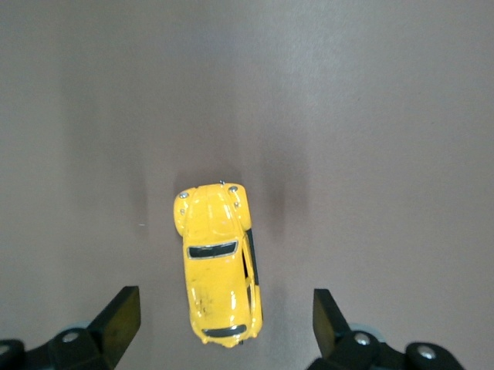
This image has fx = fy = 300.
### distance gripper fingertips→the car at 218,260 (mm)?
22

